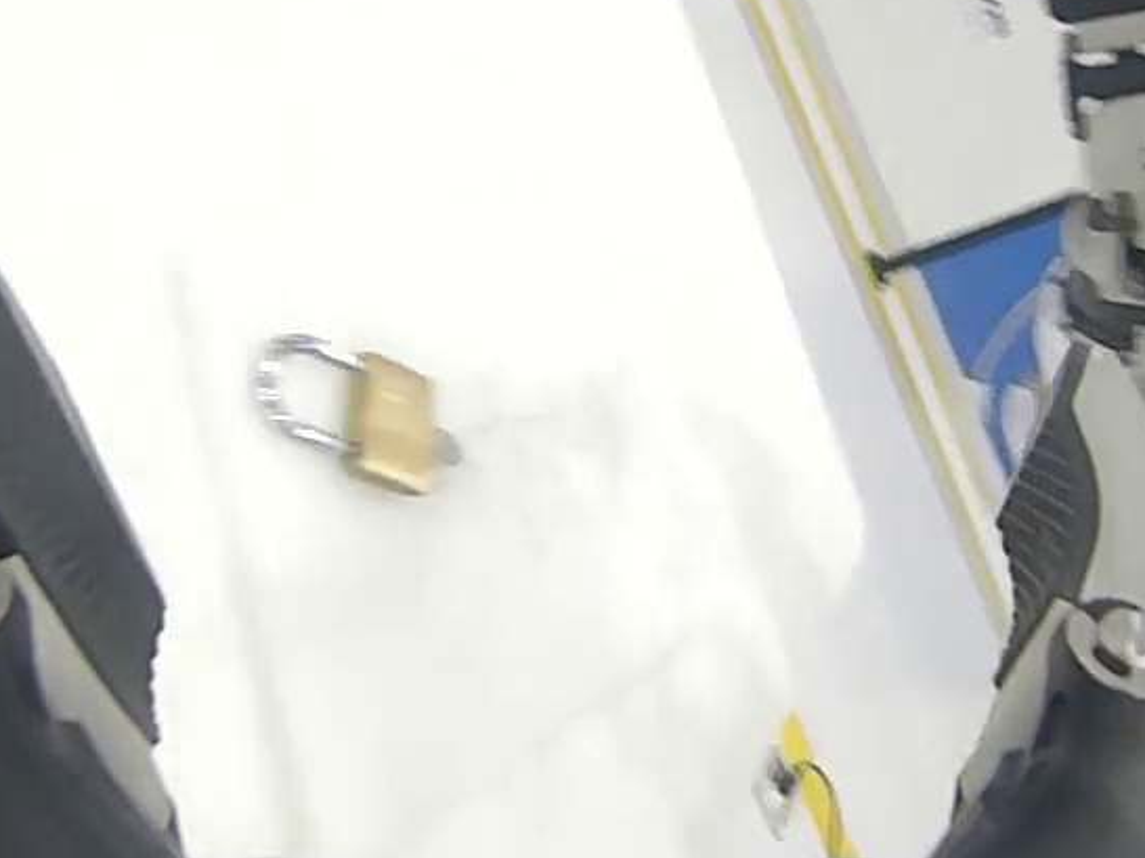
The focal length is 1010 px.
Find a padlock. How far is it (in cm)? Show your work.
Location: (389, 439)
Edge pixels: (336, 453), (384, 358)
Size in the image = sqrt((384 - 336)^2 + (453 - 358)^2) = 106 px
Physical size ≈ 4.0 cm
Depth = focal length * physical size / size in the image = 1010 * 4.0 / 106 = 38.1 cm
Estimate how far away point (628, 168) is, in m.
0.60
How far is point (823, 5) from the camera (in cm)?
328.2
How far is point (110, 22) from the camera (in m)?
0.33
